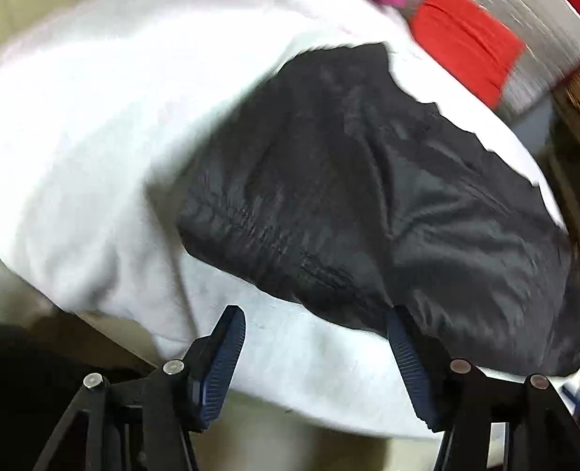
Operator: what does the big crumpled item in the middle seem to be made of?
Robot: it looks like it's made of soft fabric.
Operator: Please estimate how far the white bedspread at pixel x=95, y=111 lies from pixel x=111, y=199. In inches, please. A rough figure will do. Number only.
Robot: 4
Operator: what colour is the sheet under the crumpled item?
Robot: the sheet is white.
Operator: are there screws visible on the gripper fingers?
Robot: yes, you can see screws on the gripper fingers.
